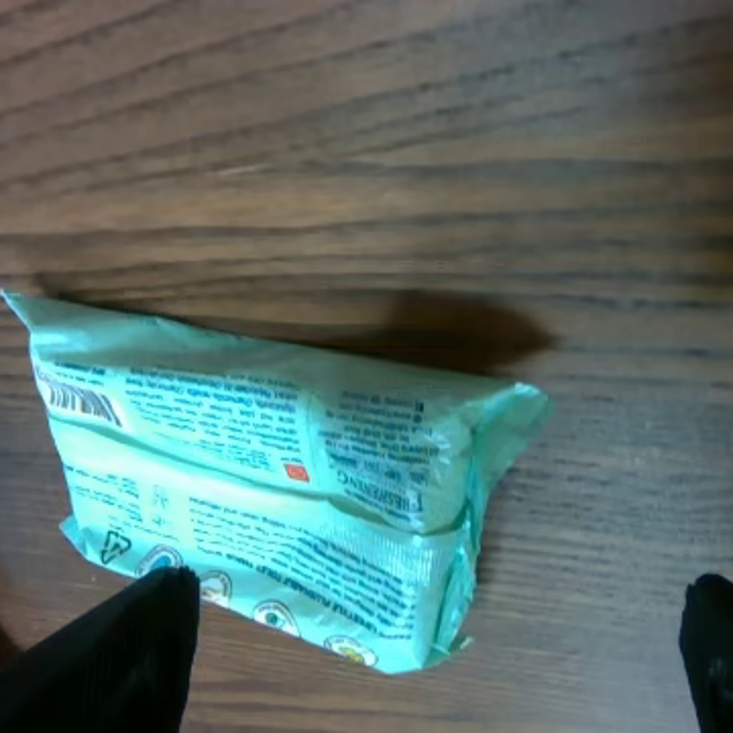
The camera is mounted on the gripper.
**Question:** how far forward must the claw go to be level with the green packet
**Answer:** Around 4.7 centimeters

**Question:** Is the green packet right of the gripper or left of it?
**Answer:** Left

